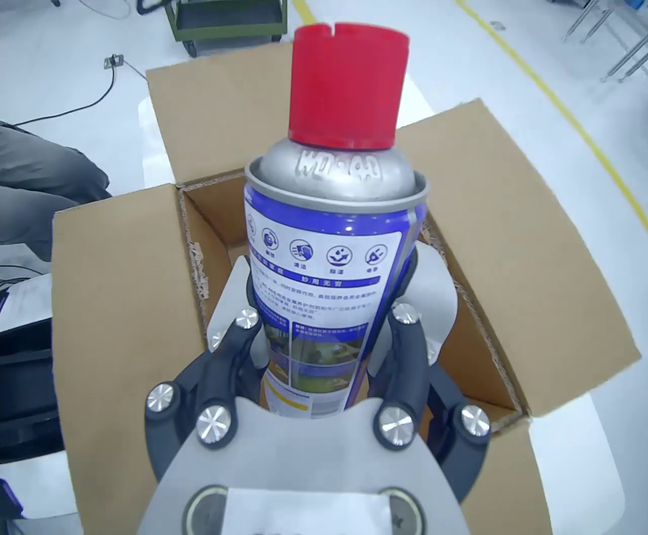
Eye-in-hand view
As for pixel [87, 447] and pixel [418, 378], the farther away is pixel [87, 447].
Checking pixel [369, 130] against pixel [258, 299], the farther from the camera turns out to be pixel [258, 299].
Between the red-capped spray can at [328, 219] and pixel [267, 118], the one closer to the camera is the red-capped spray can at [328, 219].
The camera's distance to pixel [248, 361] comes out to eight centimetres.
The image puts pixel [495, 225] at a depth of twenty-two centimetres.
